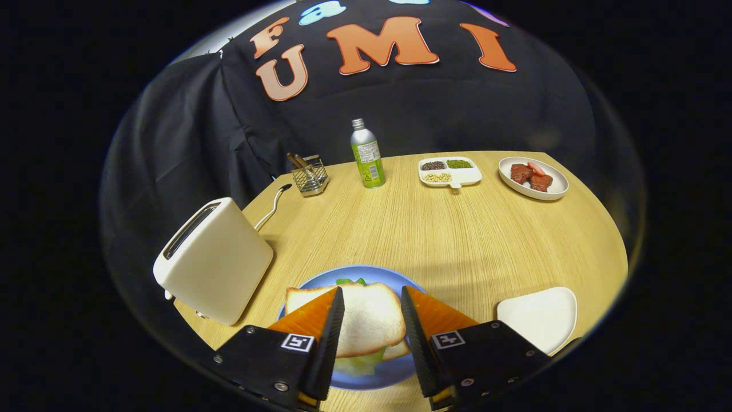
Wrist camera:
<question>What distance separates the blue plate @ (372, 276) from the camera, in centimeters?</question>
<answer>23.5cm</answer>
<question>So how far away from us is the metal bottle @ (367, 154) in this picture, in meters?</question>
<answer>0.429m</answer>
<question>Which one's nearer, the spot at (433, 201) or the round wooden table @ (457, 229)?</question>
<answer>the round wooden table @ (457, 229)</answer>
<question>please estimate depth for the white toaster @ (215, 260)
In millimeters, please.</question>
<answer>189mm</answer>
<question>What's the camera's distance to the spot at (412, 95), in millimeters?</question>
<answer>522mm</answer>
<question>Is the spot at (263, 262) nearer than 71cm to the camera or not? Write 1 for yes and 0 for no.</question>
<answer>1</answer>
